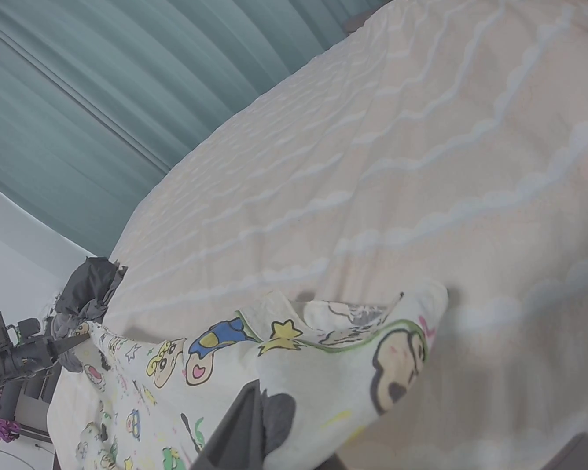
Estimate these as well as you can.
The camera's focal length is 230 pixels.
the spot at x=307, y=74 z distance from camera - 682 millimetres
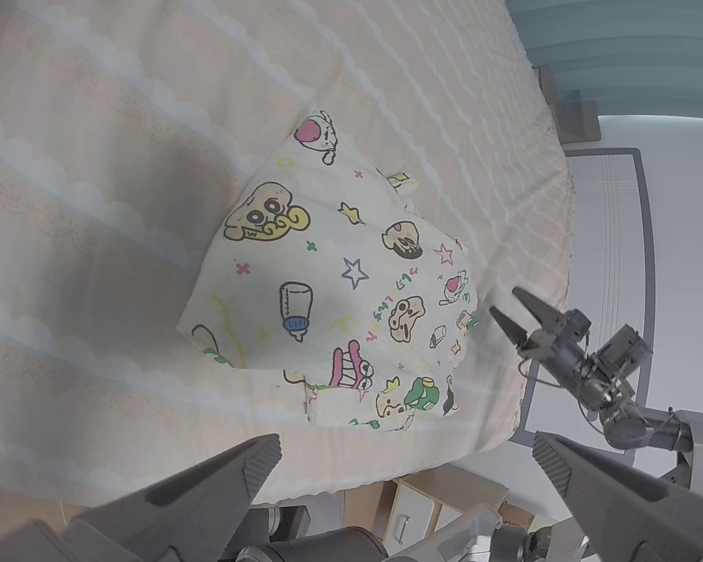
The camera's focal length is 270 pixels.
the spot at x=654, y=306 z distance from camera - 600 millimetres
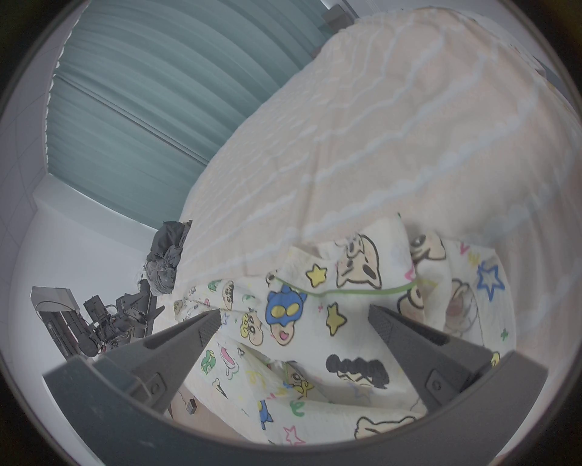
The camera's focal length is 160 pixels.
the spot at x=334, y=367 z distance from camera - 88 millimetres
